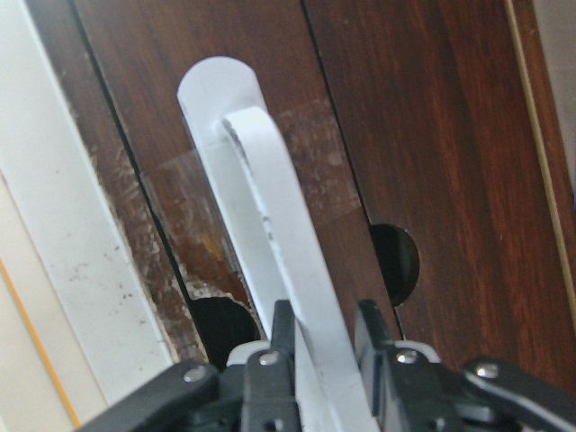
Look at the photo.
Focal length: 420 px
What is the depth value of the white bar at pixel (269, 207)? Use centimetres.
about 13.2cm
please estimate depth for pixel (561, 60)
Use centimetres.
about 19.4cm
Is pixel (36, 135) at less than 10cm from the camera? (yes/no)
no
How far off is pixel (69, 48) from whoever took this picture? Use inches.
about 5.6in
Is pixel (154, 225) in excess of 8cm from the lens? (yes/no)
yes
